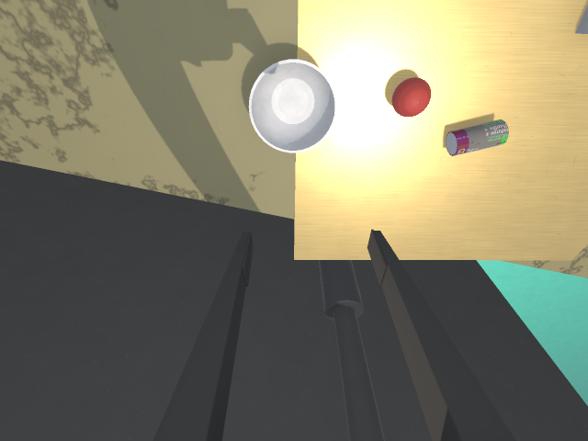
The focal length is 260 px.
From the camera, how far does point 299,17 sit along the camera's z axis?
276 millimetres

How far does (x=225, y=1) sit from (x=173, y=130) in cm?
16.4

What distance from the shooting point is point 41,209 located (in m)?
0.700

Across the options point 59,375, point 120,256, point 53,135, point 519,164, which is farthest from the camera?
point 120,256

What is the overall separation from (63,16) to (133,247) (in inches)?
20.90

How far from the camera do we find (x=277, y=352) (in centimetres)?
56.8

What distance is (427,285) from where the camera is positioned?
2.845 feet

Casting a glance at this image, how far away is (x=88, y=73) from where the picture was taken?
0.306 meters

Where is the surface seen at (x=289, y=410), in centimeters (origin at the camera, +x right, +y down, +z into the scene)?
(-0.8, 36.2, 49.0)

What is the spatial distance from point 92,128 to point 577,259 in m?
0.885

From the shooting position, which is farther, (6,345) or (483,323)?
(483,323)

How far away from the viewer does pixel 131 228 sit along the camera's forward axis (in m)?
0.729

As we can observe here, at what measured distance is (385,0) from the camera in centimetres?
26.8

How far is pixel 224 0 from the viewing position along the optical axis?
0.267 metres

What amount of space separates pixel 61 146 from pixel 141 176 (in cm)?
10.7

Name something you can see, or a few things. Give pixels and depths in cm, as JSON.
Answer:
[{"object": "ball", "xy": [412, 96], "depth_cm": 28.8}, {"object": "bowl", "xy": [293, 106], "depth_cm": 32.8}, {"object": "battery", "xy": [477, 137], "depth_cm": 32.8}]

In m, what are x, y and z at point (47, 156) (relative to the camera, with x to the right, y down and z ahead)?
(-0.356, -0.092, 0.371)

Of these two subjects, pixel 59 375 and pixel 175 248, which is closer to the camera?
pixel 59 375
